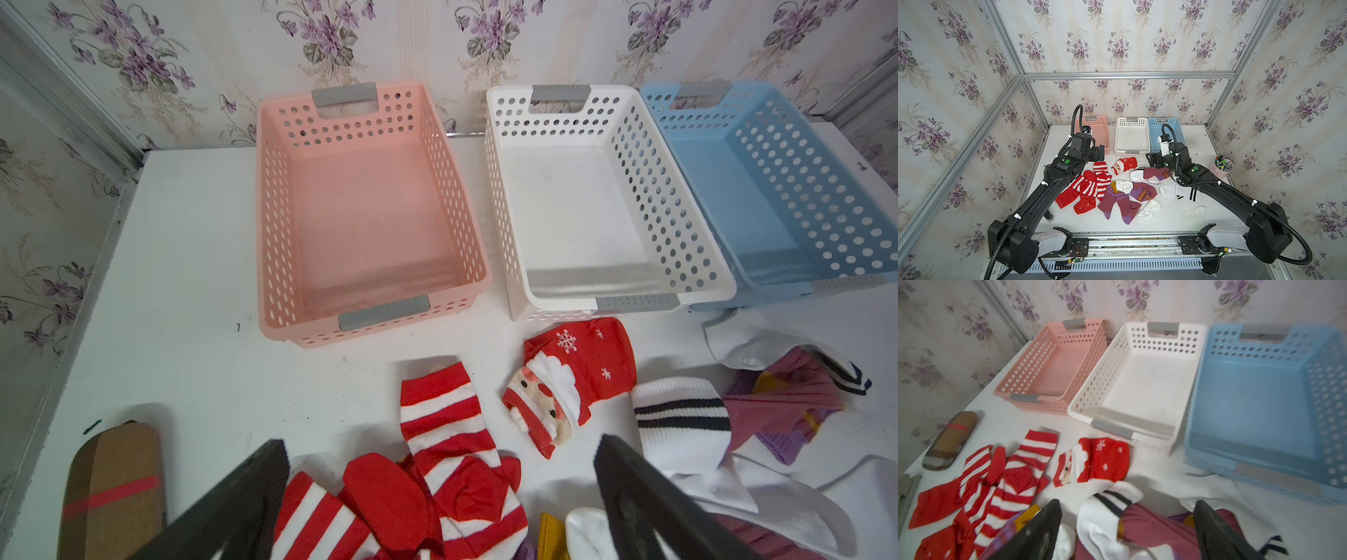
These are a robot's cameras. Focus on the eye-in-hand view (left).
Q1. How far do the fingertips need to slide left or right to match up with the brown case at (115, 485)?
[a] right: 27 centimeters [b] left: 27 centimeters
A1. [b] left: 27 centimeters

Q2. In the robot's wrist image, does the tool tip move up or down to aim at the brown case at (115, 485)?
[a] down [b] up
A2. [a] down

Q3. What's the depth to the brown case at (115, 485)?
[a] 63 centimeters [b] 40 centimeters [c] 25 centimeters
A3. [c] 25 centimeters

